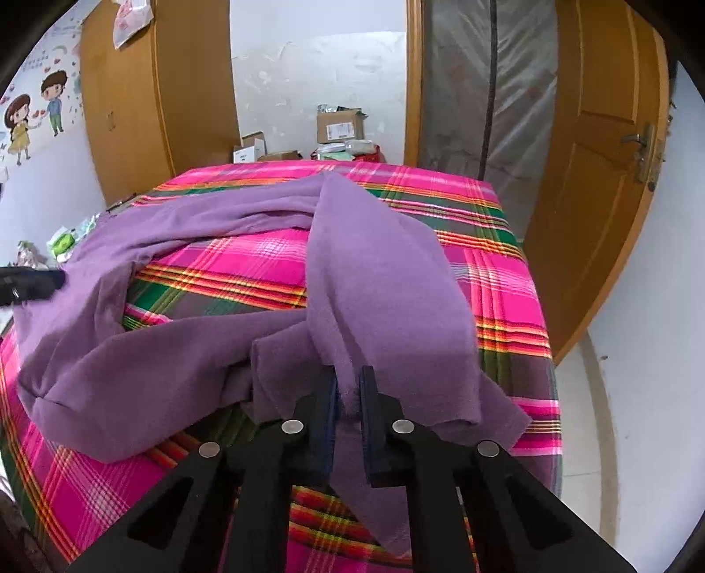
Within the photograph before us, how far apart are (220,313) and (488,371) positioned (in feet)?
0.675

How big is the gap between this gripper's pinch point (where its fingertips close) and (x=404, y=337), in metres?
0.037

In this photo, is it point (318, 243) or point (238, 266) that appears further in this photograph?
point (238, 266)

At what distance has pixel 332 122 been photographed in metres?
1.047

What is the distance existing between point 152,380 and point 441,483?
0.146 metres

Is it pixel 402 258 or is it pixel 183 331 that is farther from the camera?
pixel 402 258

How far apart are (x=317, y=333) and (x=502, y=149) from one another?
1679mm

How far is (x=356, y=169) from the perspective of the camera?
0.465m

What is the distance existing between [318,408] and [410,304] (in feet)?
0.311

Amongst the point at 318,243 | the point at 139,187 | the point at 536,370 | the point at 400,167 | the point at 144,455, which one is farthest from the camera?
the point at 139,187

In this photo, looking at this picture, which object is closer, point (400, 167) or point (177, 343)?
point (177, 343)

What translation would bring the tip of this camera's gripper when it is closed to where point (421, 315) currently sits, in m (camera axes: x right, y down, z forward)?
(0.040, -0.029, 0.028)

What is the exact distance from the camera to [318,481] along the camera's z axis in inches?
2.52

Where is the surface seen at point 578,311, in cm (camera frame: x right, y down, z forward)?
(78.6, 2.9, 70.1)

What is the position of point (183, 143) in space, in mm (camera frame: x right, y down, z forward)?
(-772, -735, 915)

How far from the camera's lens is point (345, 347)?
131 millimetres

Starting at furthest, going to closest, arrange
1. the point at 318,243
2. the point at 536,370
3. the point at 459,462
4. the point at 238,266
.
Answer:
1. the point at 238,266
2. the point at 318,243
3. the point at 536,370
4. the point at 459,462

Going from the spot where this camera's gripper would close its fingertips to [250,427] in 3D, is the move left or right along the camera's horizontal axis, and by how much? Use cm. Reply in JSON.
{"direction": "left", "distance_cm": 5.9}

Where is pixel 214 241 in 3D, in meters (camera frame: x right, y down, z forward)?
(-0.161, -0.072, 0.286)

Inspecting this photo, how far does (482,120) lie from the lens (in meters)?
1.149

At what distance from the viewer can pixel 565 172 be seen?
34.26 inches

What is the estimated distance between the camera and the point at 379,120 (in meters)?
1.097

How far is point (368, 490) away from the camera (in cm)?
10.7

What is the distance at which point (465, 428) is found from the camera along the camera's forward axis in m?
0.122

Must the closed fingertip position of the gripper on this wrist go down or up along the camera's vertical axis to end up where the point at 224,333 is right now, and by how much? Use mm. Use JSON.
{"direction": "up", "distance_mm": 20}

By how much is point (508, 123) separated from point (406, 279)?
5.266ft
